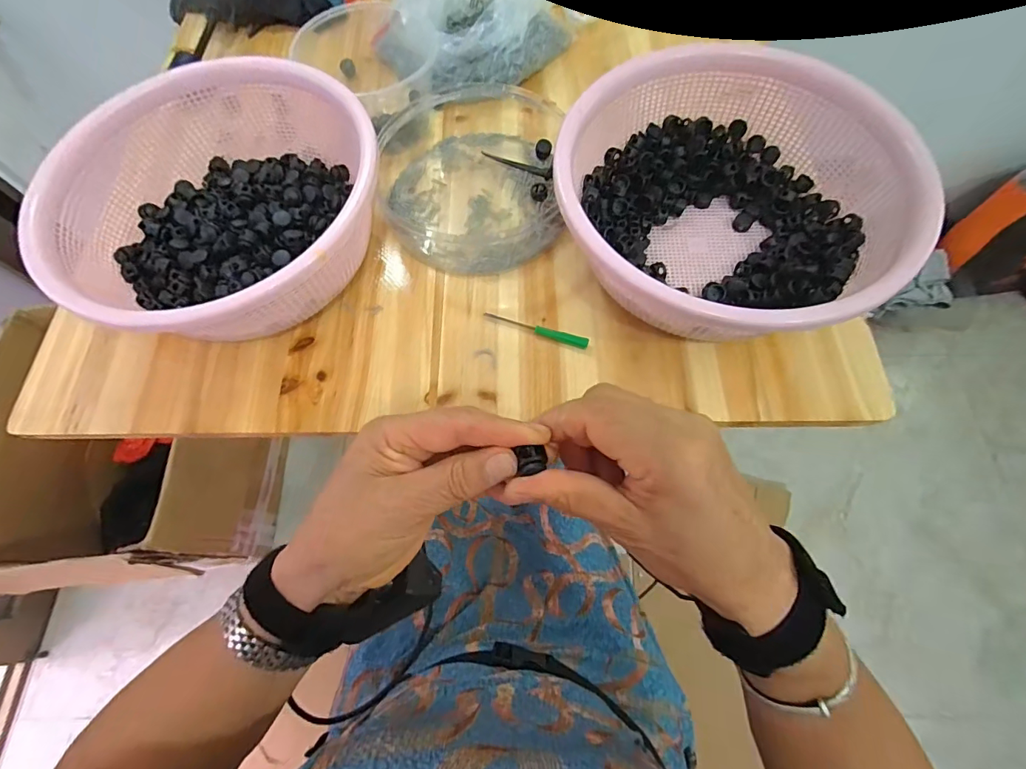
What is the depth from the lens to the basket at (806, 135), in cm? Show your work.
Edges: (554, 191), (944, 191)
True size parallel to the image plane ≈ 33.6 cm
Size in the image = 944 - 554 = 390 px
Focal length ≈ 460 px
Distance = focal length × true size / size in the image = 460 × 33.6 / 390 = 39.6 cm
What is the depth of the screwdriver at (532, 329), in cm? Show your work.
Edges: (484, 316), (589, 343)
True size parallel to the image plane ≈ 9.8 cm
Size in the image = √((589 - 484)² + (343 - 316)²) = 108 px
Distance = focal length × true size / size in the image = 460 × 9.8 / 108 = 41.7 cm
